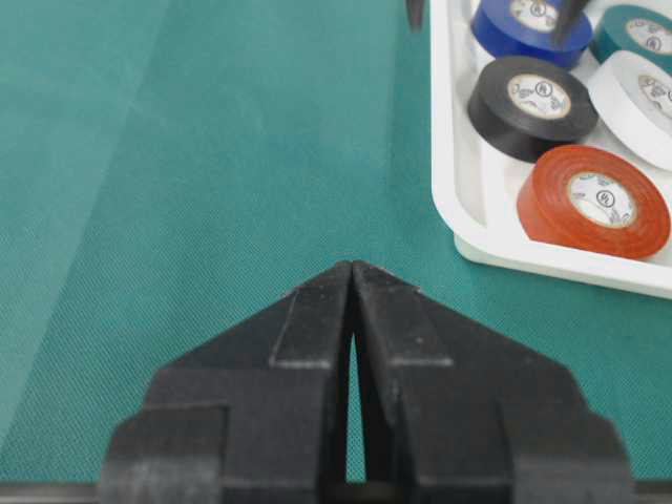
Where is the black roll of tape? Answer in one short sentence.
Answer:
The black roll of tape is in the white tray, next to the red roll.
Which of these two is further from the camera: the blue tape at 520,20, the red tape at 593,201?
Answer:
the blue tape
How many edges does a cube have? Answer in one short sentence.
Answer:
A cube has 12 edges.
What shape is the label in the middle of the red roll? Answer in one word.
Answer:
Round
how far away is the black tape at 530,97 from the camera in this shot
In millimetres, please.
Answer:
~354 mm
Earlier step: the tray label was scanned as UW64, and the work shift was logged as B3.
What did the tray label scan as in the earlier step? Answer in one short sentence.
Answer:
The tray label was scanned as UW64.
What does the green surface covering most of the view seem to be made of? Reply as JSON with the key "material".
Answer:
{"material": "fabric"}
